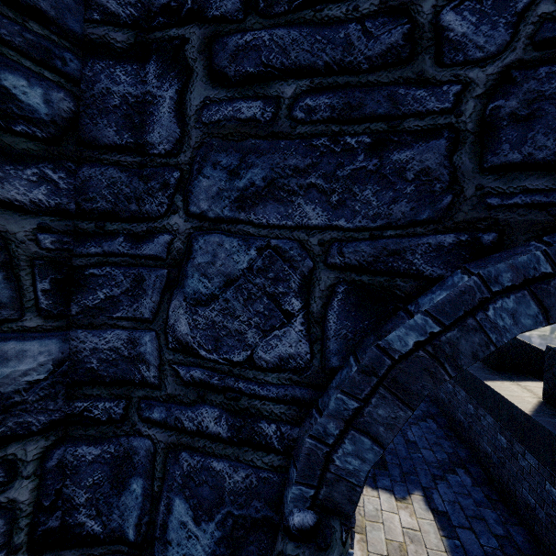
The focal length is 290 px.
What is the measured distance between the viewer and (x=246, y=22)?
1478 mm

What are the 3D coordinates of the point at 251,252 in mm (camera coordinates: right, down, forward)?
(-129, -125, 1465)

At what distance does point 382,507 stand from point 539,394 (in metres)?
3.60

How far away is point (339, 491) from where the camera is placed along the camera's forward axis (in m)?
1.29

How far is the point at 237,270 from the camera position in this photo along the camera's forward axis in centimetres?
148

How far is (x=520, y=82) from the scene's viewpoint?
3.95 ft

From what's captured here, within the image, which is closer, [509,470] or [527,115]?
[527,115]

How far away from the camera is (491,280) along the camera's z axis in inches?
44.8

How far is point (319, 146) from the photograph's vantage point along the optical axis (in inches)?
54.8

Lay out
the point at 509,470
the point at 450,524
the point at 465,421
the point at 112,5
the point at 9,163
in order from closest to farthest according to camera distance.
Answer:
the point at 9,163 → the point at 112,5 → the point at 450,524 → the point at 509,470 → the point at 465,421

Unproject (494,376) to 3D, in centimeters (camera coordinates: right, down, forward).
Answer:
(472, 214, 626)

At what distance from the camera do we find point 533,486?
4.24 metres

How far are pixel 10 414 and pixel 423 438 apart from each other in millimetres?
7815

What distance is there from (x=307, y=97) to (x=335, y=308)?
1.01 metres

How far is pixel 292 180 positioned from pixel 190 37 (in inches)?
37.2

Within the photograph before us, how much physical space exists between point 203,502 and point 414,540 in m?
4.27

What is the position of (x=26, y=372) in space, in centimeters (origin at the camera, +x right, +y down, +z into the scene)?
(-120, 45, 142)

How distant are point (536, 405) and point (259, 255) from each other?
5.95 m

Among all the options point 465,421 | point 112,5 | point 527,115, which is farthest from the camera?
point 465,421

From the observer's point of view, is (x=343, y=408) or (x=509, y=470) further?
(x=509, y=470)

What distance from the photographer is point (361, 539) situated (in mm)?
4069

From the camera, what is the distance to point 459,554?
12.7 feet
